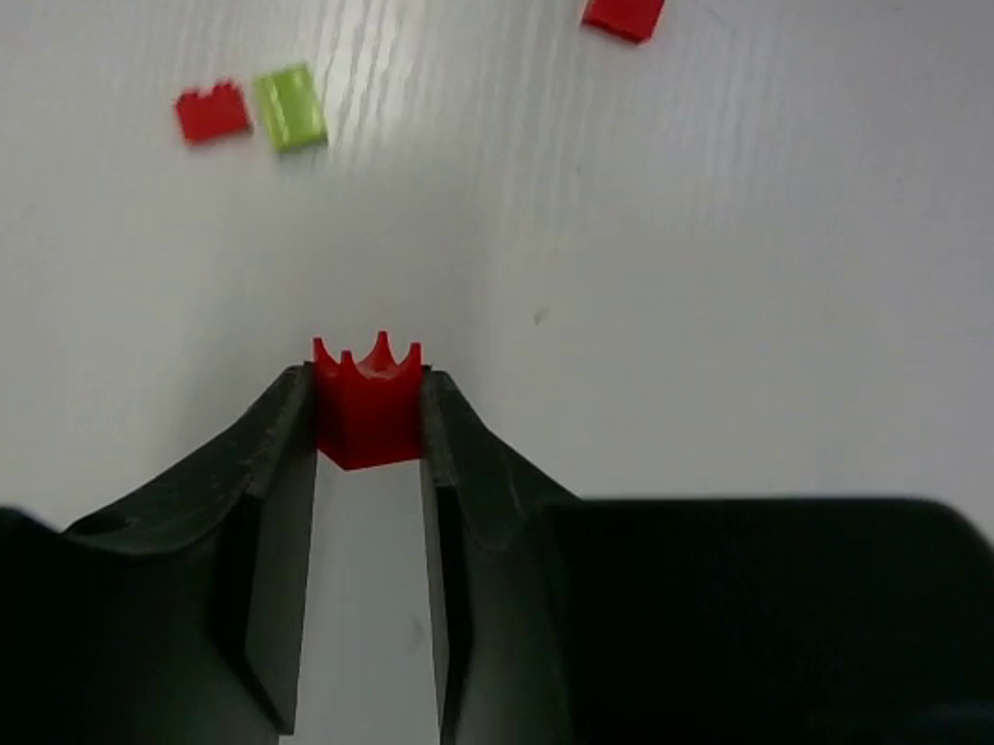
State the distance between the gripper fingertips and the red lego seen at (367, 399). Reply in plain English.
Right now, the red lego seen at (367, 399) is 0.009 m from the gripper tips.
